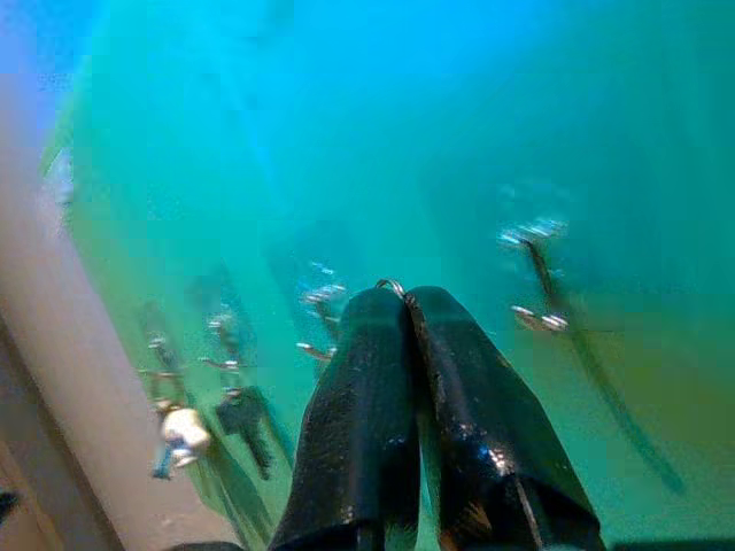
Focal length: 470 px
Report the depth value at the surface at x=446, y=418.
About 64 mm.

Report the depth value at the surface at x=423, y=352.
About 76 mm.

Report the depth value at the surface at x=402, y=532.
About 62 mm.

